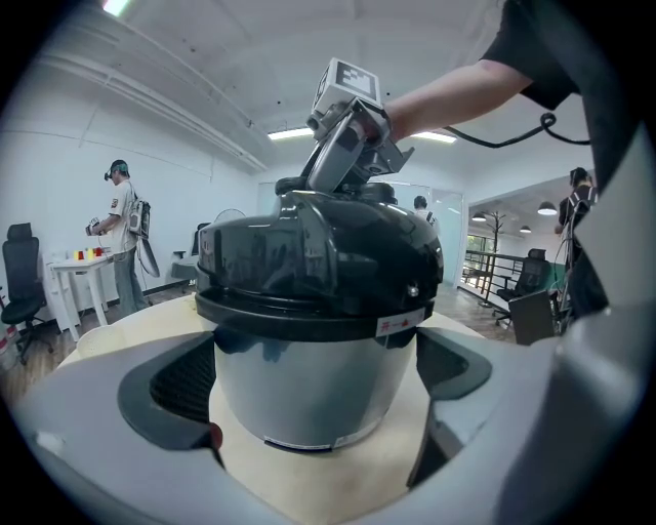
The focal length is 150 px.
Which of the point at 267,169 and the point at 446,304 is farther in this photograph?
the point at 267,169

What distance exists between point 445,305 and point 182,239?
486.6 cm

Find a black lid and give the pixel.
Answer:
[318, 268]

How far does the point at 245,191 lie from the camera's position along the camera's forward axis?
12.131 ft

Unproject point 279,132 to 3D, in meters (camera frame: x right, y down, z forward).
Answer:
(-0.841, -2.361, 2.318)

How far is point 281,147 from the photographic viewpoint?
3561 millimetres

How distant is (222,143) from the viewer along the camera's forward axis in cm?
224.9

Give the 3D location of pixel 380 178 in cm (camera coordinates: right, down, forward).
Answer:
(133.9, -194.7, 333.1)

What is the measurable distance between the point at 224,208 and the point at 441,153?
546.5 centimetres

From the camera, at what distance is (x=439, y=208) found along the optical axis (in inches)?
124.85

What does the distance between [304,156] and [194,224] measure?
3.04m

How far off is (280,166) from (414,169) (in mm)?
3435

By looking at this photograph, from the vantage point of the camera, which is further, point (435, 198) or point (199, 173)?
point (435, 198)

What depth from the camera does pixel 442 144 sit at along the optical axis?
110.61 inches

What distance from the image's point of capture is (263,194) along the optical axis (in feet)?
12.78

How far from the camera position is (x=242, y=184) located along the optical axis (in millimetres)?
3535

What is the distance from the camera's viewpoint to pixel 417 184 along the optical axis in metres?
3.18
